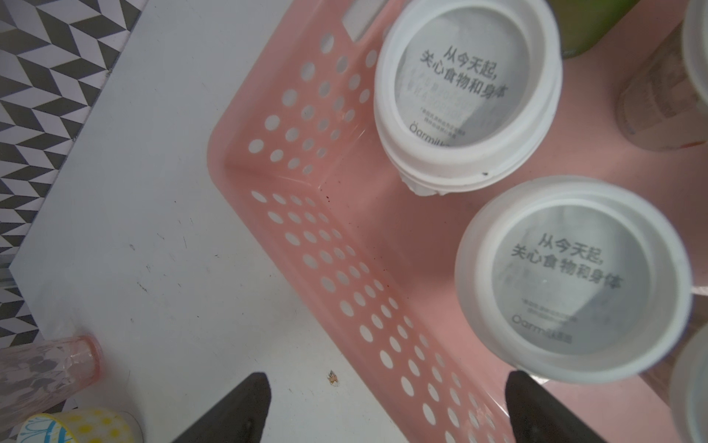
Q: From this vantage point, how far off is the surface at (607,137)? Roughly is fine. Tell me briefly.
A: The surface at (607,137) sits about 14 cm away.
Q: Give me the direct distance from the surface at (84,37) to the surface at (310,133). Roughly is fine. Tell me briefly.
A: approx 31 cm
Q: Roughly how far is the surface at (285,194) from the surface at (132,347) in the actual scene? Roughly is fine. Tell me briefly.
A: It's about 28 cm.
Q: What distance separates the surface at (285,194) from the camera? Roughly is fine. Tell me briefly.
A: Somewhere near 15 cm.
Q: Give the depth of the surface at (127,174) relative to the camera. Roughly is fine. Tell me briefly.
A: It's roughly 26 cm from the lens.
